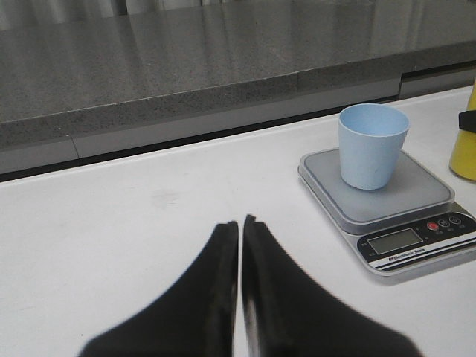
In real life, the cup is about 4 inches long.
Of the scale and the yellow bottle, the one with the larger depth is the yellow bottle.
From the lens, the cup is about 17 inches away.
